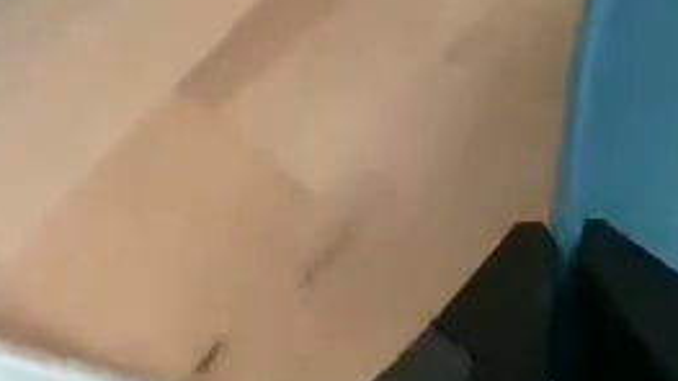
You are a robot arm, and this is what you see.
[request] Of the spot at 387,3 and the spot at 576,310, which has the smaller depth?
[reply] the spot at 576,310
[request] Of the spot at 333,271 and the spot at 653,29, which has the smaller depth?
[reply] the spot at 653,29
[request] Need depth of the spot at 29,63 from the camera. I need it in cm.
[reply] 21.6cm
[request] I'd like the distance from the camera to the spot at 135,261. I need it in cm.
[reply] 21.2cm
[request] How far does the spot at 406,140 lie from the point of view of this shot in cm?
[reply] 21.4cm
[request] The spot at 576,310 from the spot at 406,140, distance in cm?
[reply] 12.7cm
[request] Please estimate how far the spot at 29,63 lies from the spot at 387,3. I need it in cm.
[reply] 8.8cm
